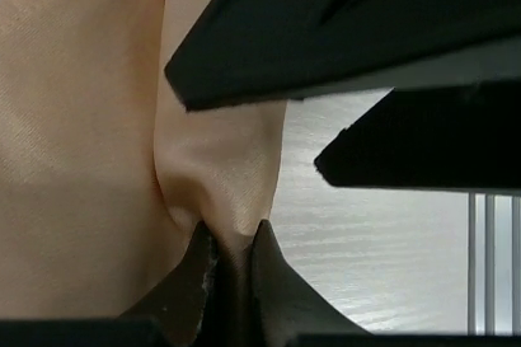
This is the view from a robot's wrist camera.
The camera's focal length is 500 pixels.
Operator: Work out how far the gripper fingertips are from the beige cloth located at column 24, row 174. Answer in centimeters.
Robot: 6.0 cm
